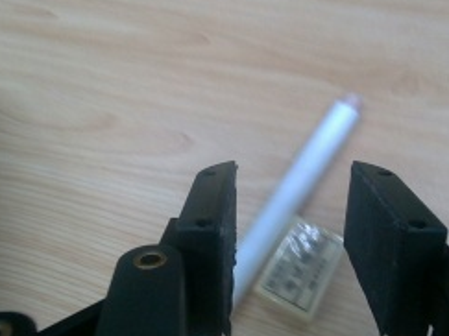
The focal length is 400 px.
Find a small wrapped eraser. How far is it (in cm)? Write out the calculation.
Pixel: (303, 270)
Endpoints: (281, 306), (322, 227)
Size in pixels = √((322 − 281)² + (306 − 227)²) = 89 px
Real size ≈ 3.1 cm
Depth = focal length × real size / size in pixels = 400 × 3.1 / 89 = 13.9 cm
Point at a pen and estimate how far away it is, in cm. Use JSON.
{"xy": [305, 174], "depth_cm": 16.3}
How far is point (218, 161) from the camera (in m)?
0.178
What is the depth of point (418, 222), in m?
0.075
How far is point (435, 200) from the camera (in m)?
0.161
